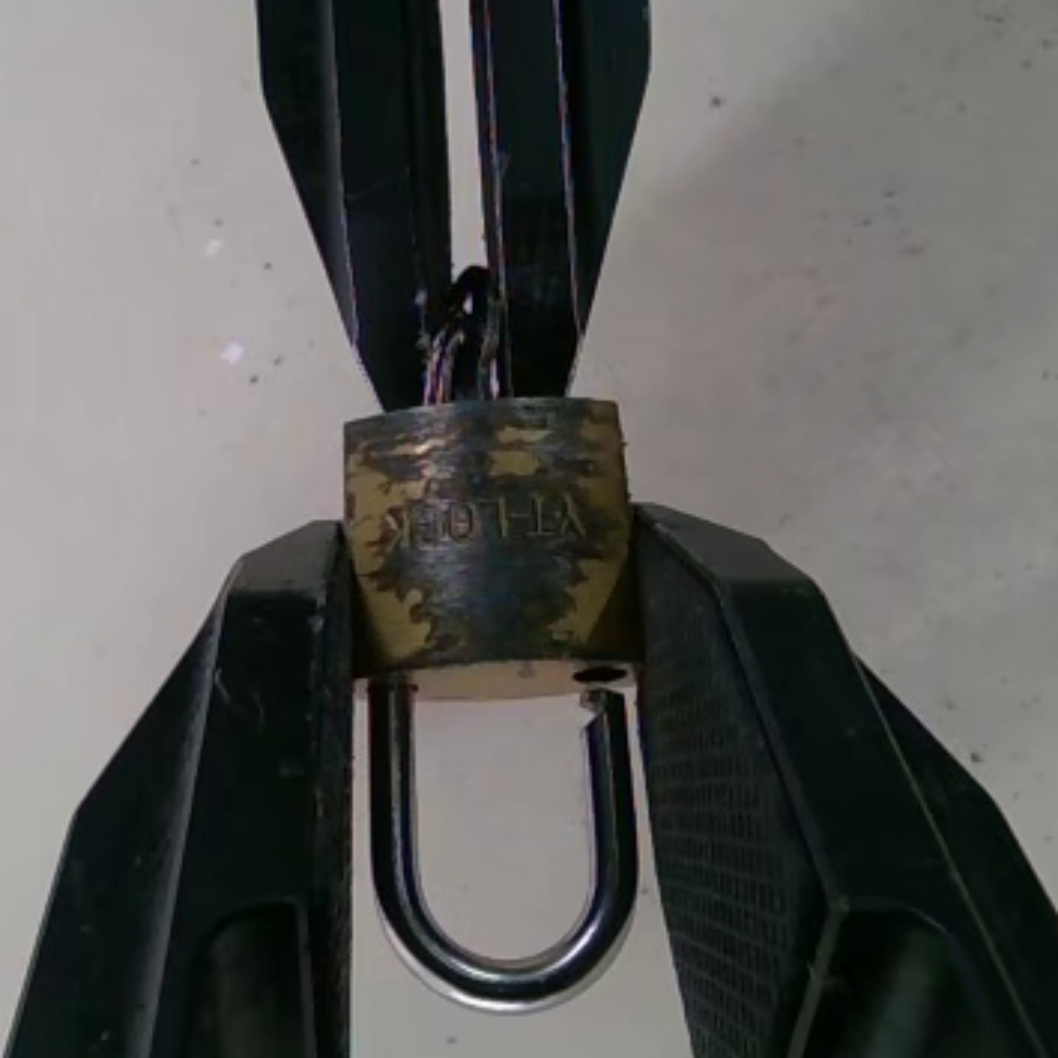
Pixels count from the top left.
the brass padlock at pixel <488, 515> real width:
2.1 cm
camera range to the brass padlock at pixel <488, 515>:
8.9 cm
